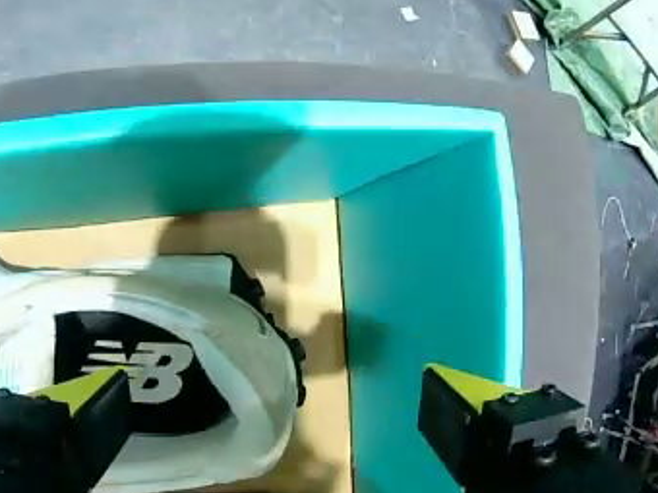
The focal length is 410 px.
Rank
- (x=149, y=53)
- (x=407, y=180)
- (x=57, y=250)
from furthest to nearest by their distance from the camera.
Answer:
(x=149, y=53) → (x=57, y=250) → (x=407, y=180)

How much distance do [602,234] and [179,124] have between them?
188.4 cm

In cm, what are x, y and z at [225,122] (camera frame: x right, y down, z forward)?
(-2.3, -2.8, 8.8)

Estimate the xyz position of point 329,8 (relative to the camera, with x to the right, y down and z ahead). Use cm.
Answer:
(2.1, -70.6, 108.1)

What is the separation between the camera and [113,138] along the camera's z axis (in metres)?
0.079

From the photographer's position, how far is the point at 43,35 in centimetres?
81.1

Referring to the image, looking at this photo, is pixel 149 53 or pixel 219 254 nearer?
pixel 219 254

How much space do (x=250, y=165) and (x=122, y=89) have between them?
5.29 inches

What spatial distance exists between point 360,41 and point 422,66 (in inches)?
8.52

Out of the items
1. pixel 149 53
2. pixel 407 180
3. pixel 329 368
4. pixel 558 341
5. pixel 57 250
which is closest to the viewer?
pixel 407 180

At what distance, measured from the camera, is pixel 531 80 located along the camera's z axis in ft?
4.411

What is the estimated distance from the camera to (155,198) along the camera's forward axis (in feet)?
0.502

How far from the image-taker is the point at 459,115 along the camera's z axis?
0.108 meters

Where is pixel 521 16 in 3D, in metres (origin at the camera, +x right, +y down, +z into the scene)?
(0.794, -0.884, 1.313)

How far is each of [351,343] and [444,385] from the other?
138 millimetres

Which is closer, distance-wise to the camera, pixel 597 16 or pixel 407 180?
pixel 407 180

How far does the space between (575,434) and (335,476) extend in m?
0.210

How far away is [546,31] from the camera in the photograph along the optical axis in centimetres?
138.9

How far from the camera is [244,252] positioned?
21.9cm

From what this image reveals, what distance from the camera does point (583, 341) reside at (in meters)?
0.337

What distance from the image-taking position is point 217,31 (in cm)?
97.5

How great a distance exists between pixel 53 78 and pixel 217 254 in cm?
14.5

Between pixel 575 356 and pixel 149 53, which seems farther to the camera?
pixel 149 53
